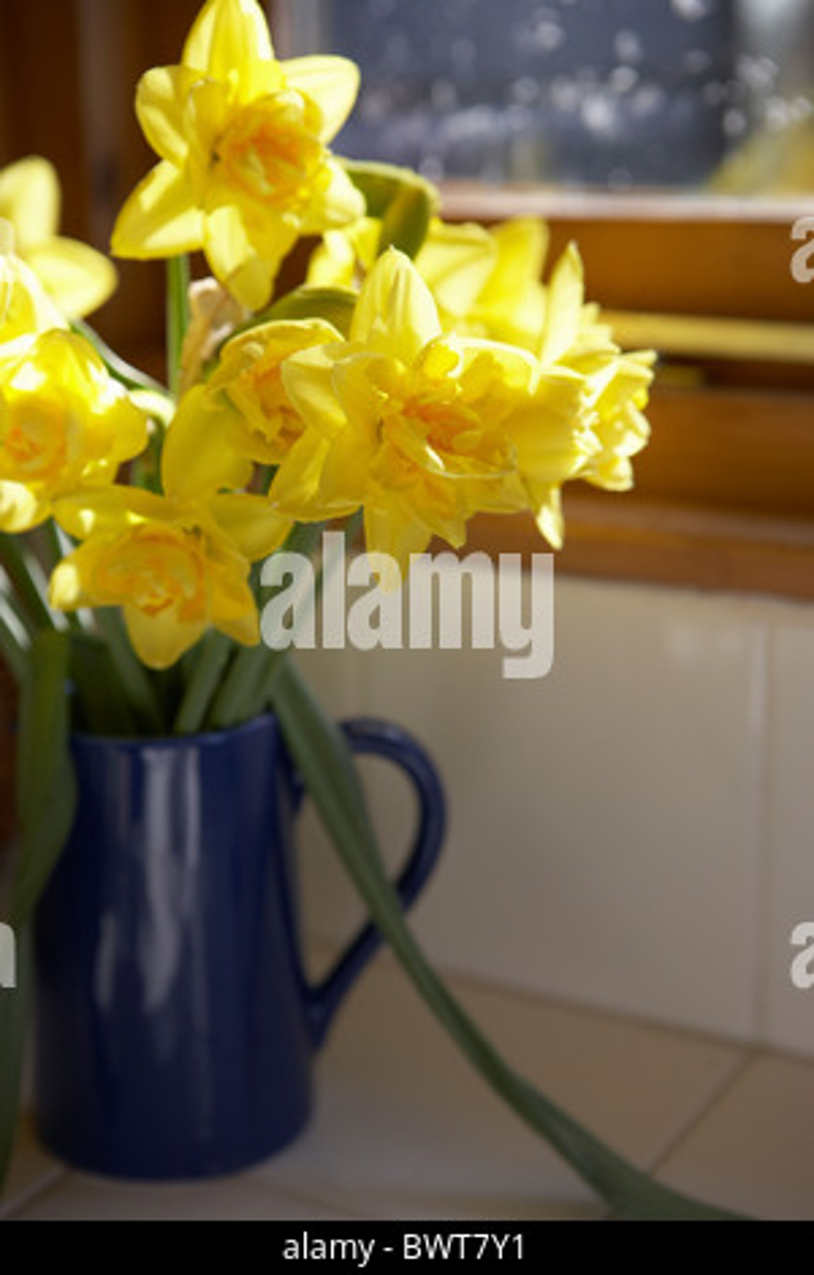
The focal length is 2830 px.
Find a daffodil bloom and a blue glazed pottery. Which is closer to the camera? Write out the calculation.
Daffodil bloom: pixel (421, 421), depth ~ 86.1 cm
Blue glazed pottery: pixel (188, 950), depth ~ 101.5 cm
Compare the depths: 86.1 < 101.5
Closer: daffodil bloom
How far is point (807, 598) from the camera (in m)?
1.089
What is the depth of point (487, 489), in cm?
86.7
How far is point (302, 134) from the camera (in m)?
0.904
